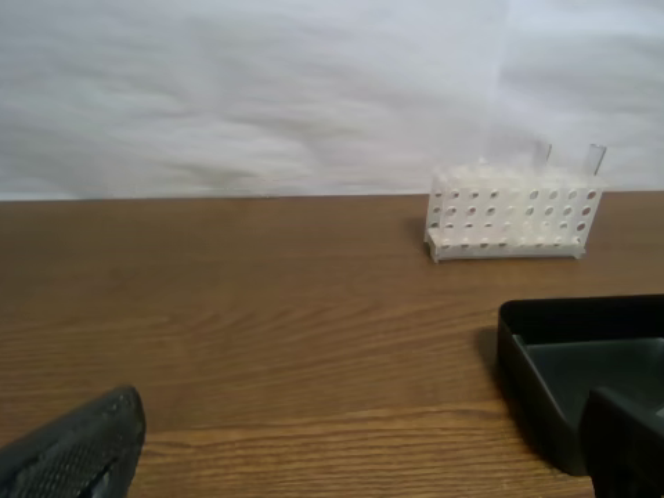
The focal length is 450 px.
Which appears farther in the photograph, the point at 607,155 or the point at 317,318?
the point at 607,155

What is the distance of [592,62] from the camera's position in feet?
1.902

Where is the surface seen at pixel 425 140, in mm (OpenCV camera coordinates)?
(130, -151, 615)

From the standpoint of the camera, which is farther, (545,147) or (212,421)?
(545,147)

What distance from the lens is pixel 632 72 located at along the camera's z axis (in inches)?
23.25

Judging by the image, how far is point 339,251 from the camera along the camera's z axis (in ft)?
1.672

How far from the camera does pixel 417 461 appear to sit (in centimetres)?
28.0

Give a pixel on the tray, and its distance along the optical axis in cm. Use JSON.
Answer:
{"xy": [645, 381], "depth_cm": 33.7}

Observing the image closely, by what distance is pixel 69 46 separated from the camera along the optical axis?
1.723 feet

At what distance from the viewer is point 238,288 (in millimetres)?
445

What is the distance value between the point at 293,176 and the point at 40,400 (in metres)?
0.396

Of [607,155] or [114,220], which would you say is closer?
[114,220]

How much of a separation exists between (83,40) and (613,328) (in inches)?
24.62

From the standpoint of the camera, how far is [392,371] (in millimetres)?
348

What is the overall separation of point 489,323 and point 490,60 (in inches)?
14.16

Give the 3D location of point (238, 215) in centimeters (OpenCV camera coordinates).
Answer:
(-11.9, -4.4, 58.5)

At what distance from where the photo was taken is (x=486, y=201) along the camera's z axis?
46.6 centimetres

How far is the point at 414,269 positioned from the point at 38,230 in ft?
1.445
